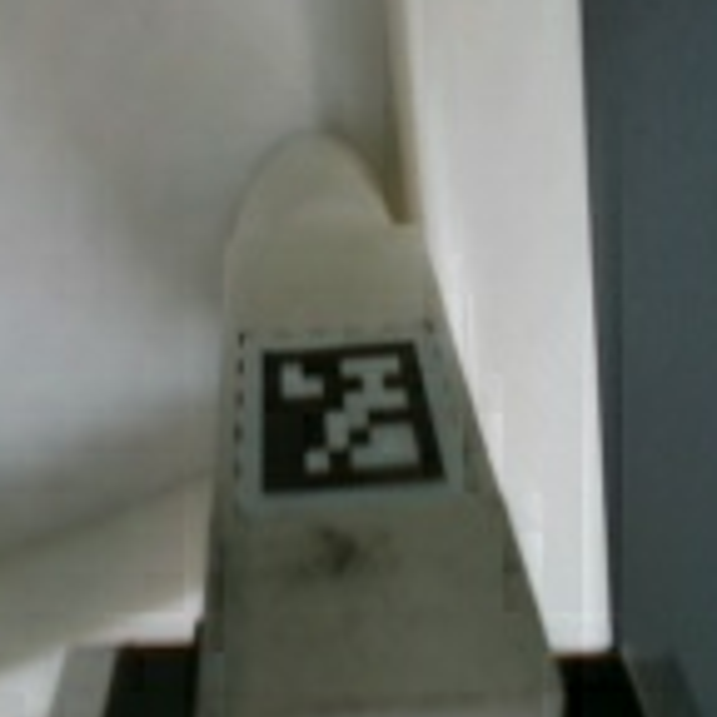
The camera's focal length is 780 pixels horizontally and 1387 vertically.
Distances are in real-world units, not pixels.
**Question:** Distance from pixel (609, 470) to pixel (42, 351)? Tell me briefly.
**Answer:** Close to 12.0cm.

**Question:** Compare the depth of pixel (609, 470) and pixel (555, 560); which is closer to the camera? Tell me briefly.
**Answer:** Pixel (555, 560), it seems.

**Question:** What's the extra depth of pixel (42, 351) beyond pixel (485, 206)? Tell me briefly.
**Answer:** 2.3cm more distance.

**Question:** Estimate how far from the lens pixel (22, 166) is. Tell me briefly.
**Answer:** That's 14.3cm.

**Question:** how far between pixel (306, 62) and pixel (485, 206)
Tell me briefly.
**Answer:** The distance is about 3.9cm.

